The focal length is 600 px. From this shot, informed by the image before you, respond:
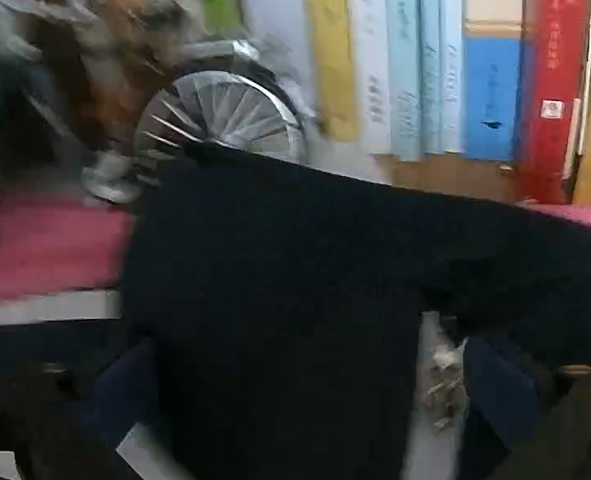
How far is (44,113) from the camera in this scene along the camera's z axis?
22.3 cm

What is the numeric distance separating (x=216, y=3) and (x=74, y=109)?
71 mm

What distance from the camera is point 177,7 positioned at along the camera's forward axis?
0.21 meters

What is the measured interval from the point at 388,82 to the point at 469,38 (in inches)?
1.44

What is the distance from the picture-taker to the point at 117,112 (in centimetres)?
23.1

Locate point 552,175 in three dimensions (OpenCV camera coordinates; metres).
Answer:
(0.092, -0.022, 0.203)

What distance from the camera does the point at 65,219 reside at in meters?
0.22

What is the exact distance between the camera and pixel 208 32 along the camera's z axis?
216 millimetres

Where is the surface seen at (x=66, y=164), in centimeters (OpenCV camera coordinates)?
(-9.2, -2.9, 23.2)

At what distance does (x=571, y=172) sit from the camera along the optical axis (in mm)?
201

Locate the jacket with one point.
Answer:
(291, 326)

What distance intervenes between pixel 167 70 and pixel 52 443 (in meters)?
0.17

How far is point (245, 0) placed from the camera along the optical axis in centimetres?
21.7

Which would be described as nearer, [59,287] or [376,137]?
[59,287]

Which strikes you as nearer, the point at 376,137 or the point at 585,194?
the point at 585,194

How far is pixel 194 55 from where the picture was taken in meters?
0.22

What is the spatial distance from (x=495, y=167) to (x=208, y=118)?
0.11 m
